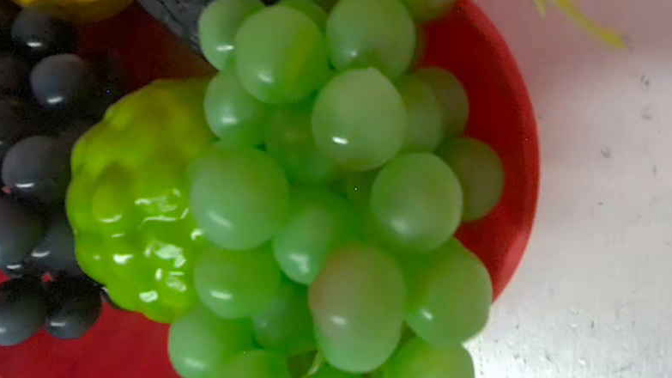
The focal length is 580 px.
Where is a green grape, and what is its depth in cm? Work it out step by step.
Location: (353, 123)
Opposite edges: (311, 124), (406, 115)
Span in pixels = sqrt((406 - 311)^2 + (124 - 115)^2) = 95 px
Physical span ≈ 1.9 cm
Distance from the camera = focal length * physical span / span in pixels = 580 * 1.9 / 95 = 11.6 cm
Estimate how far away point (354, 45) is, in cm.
12.0
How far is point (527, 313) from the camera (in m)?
0.188
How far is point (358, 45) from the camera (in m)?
0.120
